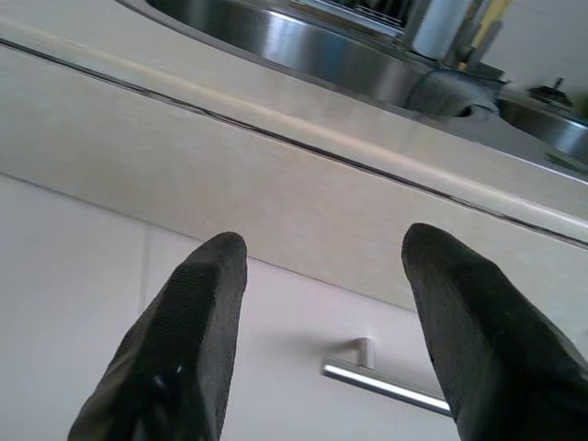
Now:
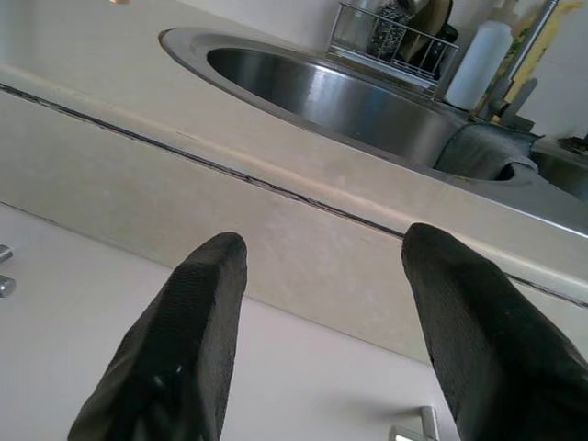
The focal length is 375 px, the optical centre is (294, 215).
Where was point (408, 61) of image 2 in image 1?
[372, 7]
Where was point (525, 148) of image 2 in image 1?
[489, 94]
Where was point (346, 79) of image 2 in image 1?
[308, 27]
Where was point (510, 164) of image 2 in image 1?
[470, 106]
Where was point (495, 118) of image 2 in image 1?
[462, 64]
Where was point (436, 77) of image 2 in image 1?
[403, 24]
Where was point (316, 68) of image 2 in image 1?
[274, 15]
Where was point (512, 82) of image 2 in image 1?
[478, 25]
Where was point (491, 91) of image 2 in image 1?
[457, 37]
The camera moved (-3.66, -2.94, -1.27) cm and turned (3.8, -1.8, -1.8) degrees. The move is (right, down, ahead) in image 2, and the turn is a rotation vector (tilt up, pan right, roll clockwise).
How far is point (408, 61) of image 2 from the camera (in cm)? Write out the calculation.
In image 1: (372, 7)
Lens distortion: small
Without the rotation = (372, 7) rotated by (-3.8, 1.8, 1.8) degrees = (388, 40)
Disparity in y = 40 − 61 = -21 px
Pixels from centre = 40 − 215 = -175 px
Depth = (focal length × move down − pixels from centre × move ahead) ÷ disparity = (375 × (-2.94) − (-175) × (-1.27)) ÷ (-21) = (-1102.5 − 222.25) ÷ (-21) = -1324.75 ÷ (-21) = 63.1 cm
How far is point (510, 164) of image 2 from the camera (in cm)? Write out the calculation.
In image 1: (470, 106)
Lens distortion: small
Without the rotation = (470, 106) rotated by (-3.8, 1.8, 1.8) degrees = (485, 137)
Disparity in y = 137 − 164 = -27 px
Pixels from centre = 137 − 215 = -78 px
Depth = (focal length × move down − pixels from centre × move ahead) ÷ disparity = (375 × (-2.94) − (-78) × (-1.27)) ÷ (-27) = (-1102.5 − 99.06) ÷ (-27) = -1201.56 ÷ (-27) = 44.5 cm
